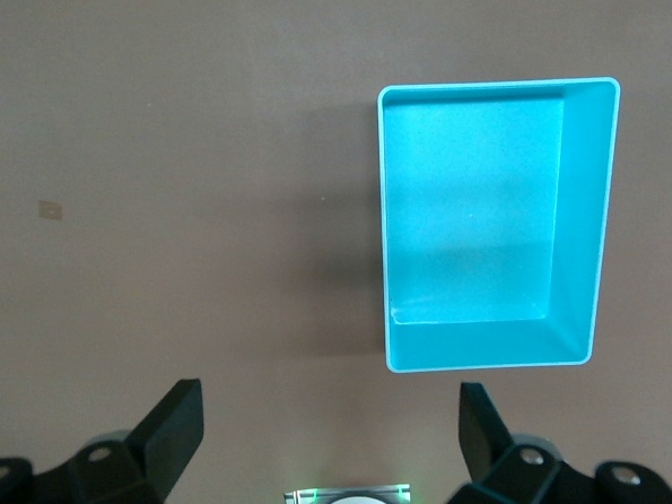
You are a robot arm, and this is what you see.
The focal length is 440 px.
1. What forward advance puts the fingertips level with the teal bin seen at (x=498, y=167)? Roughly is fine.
0.40 m
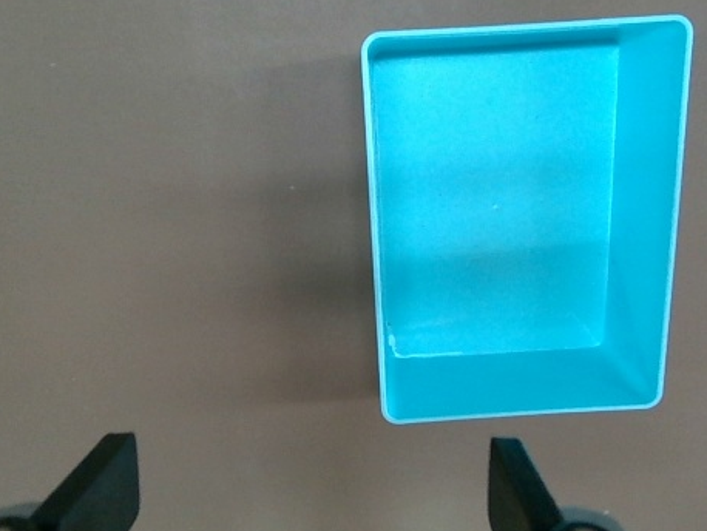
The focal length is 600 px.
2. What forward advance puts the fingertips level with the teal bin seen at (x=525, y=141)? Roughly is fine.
0.40 m
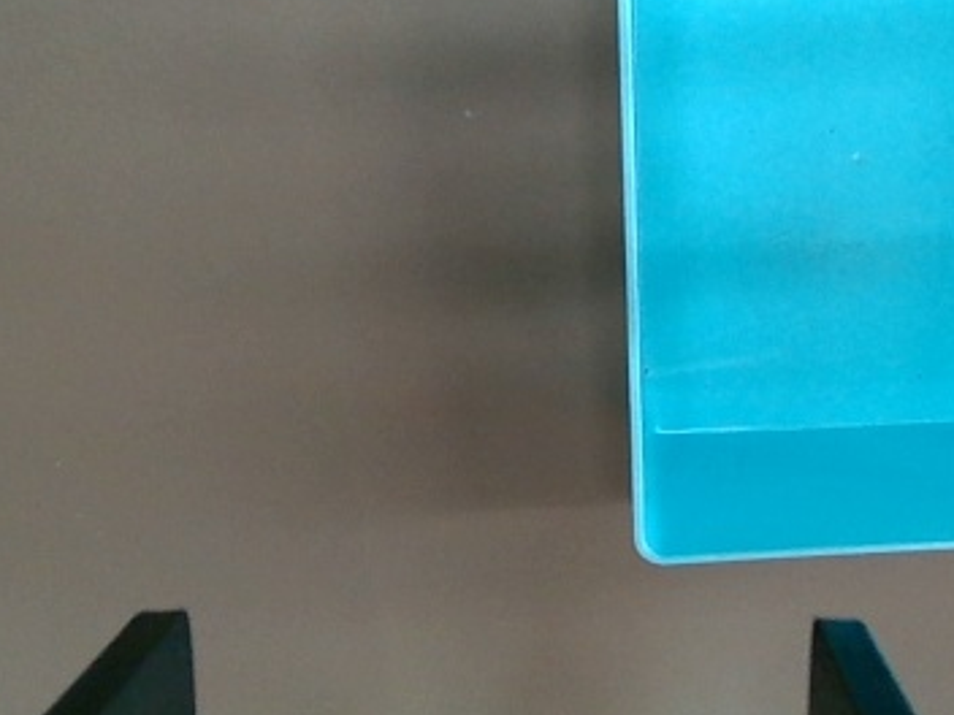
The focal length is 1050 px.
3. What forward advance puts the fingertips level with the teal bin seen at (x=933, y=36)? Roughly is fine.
0.35 m
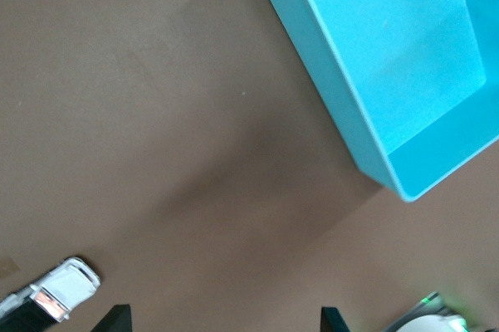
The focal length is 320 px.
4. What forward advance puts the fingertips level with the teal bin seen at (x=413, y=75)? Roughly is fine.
0.28 m
